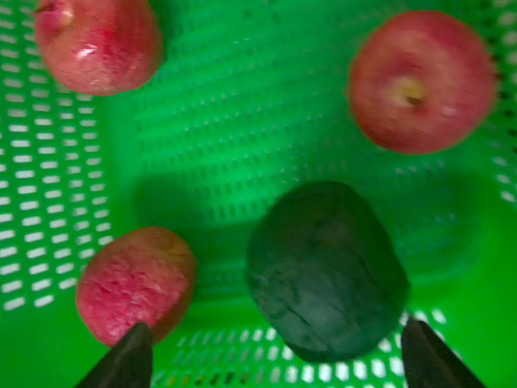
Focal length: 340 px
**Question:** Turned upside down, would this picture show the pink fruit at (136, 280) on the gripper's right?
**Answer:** yes

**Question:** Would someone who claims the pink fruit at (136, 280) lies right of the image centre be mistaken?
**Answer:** yes

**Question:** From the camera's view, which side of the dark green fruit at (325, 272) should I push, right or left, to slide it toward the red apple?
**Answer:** left

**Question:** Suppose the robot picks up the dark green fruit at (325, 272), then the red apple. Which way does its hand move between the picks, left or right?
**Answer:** right

